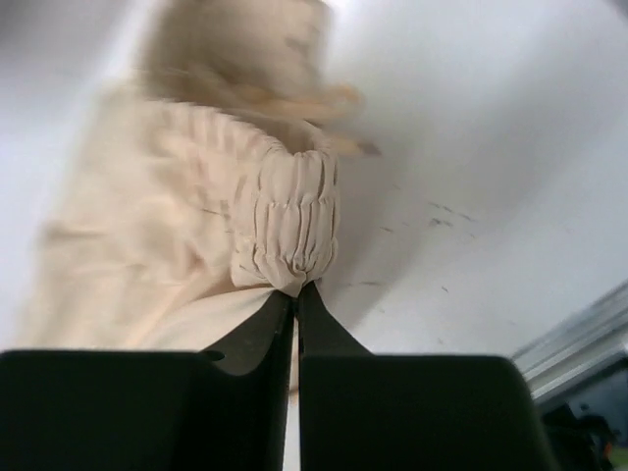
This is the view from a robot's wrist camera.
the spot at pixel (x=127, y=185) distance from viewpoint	26.8 cm
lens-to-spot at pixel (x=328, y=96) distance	24.3 cm
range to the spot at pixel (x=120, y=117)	25.4 cm
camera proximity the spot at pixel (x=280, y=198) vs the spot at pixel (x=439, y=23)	the spot at pixel (x=280, y=198)
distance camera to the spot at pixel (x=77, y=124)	27.7 cm
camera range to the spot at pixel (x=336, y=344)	8.2 cm
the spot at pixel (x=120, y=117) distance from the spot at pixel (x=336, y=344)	24.1 cm
